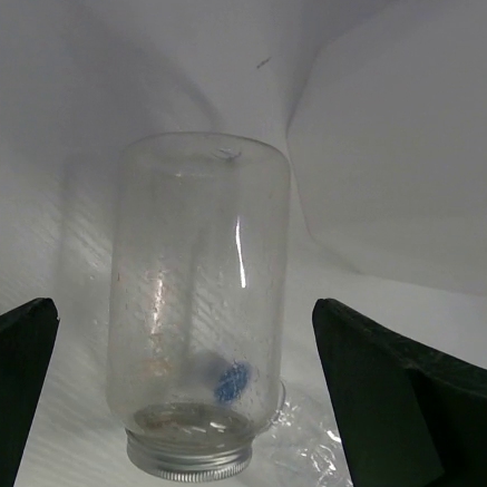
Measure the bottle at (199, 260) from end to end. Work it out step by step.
Actual size ≈ 16.4 cm
Endpoints: (189, 481), (205, 132)
Size in pixels = √((205 − 189)² + (481 − 132)²) = 349 px
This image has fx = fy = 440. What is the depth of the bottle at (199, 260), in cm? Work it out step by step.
Distance from the camera = focal length × actual size / size in pixels = 440 × 16.4 / 349 = 20.7 cm
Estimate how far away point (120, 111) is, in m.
0.205
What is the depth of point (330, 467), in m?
0.283
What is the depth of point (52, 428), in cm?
19.0
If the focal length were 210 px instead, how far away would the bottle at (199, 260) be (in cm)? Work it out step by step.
Distance from the camera = focal length × actual size / size in pixels = 210 × 16.4 / 349 = 9.9 cm
